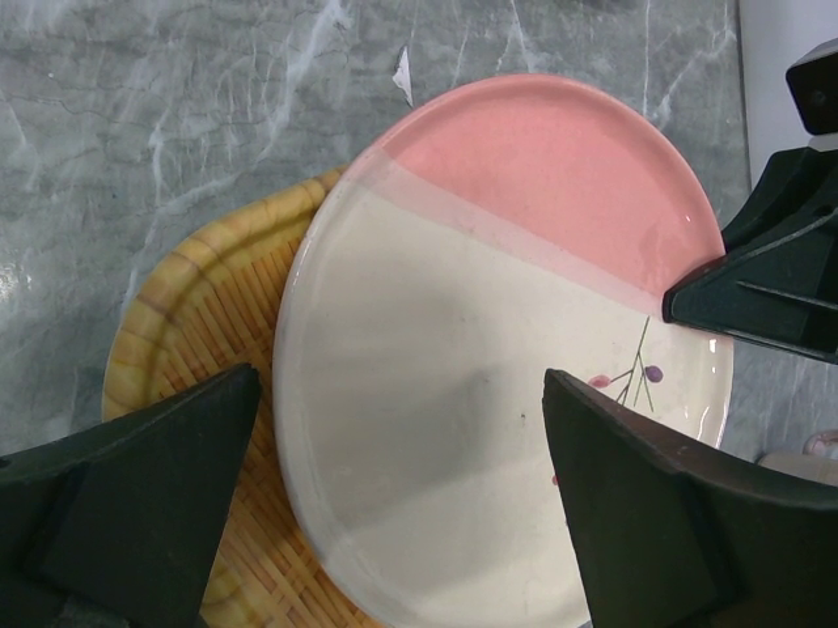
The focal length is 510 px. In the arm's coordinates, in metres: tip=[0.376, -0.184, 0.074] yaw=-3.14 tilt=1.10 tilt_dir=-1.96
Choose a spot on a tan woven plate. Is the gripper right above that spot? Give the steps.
Tan woven plate: at (197, 327)
Going straight down, the gripper lands at: (365, 376)
Offset right in the picture ~ -0.051 m
Offset up in the picture ~ 0.013 m
Picture right, in the arm's axes = (cos(yaw), sin(yaw)) = (cos(-3.14), sin(-3.14)) = (-1.000, -0.002)
Picture up, in the arm's axes = (-sin(yaw), cos(yaw)) = (0.002, -1.000)
Move = offset right * picture right + offset up * picture up = -0.051 * (-1.000, -0.002) + 0.013 * (0.002, -1.000) = (0.051, -0.013) m
Goal = tip + move = (0.376, -0.184) + (0.051, -0.013) = (0.427, -0.197) m
Length of the move = sqrt(0.051**2 + (-0.013)**2) = 0.053 m
Lined up (within 0.02 m)? 0.053 >= 0.02, so no
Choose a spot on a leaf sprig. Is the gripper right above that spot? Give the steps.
Leaf sprig: at (639, 361)
Going straight down, the gripper lands at: (365, 376)
Offset right in the picture ~ 0.134 m
Offset up in the picture ~ 0.006 m
Picture right, in the arm's axes = (cos(yaw), sin(yaw)) = (cos(-3.14), sin(-3.14)) = (-1.000, -0.002)
Picture up, in the arm's axes = (-sin(yaw), cos(yaw)) = (0.002, -1.000)
Move = offset right * picture right + offset up * picture up = 0.134 * (-1.000, -0.002) + 0.006 * (0.002, -1.000) = (-0.134, -0.006) m
Goal = tip + move = (0.376, -0.184) + (-0.134, -0.006) = (0.242, -0.190) m
Length of the move = sqrt((-0.134)**2 + (-0.006)**2) = 0.134 m
Lined up (within 0.02 m)? 0.134 >= 0.02, so no
